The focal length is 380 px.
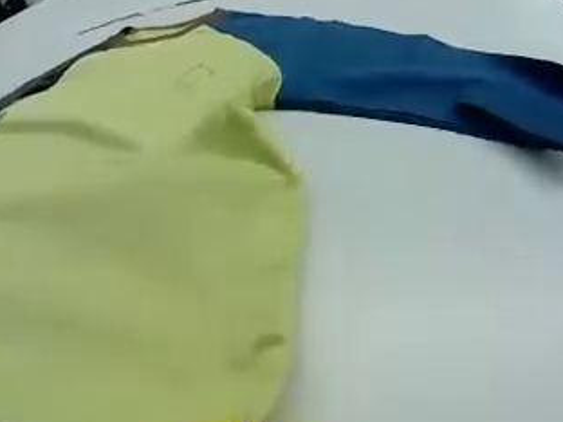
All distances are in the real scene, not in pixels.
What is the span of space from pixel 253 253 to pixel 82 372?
0.093 meters

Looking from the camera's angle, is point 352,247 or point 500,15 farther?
point 500,15

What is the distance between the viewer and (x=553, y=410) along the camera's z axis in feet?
0.350

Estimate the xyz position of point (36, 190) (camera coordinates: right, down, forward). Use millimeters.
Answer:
(-161, -17, 216)

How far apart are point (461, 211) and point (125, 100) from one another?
25.1cm

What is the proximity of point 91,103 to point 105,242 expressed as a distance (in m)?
0.165

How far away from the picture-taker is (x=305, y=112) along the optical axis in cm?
23.6

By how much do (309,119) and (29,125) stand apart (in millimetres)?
250

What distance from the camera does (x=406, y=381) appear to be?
0.127 meters

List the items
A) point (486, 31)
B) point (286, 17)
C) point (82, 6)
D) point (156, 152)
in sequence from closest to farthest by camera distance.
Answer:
point (156, 152), point (486, 31), point (286, 17), point (82, 6)

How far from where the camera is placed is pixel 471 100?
0.702 ft

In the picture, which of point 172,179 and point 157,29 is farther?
point 157,29

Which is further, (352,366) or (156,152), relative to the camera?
(156,152)

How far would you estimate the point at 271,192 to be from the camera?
19.0cm

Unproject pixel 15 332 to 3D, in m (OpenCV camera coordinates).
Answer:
(-0.135, 0.060, 0.152)

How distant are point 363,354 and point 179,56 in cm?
28.8

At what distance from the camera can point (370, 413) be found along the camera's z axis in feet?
0.400

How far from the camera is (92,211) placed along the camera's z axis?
0.193 metres

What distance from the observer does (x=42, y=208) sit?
205mm

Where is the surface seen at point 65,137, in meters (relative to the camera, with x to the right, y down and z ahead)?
(-0.167, -0.061, 0.262)

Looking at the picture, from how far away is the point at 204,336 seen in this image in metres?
0.142

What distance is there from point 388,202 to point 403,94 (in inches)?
3.67

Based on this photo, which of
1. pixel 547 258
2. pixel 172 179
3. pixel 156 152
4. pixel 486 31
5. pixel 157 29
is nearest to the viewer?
pixel 547 258
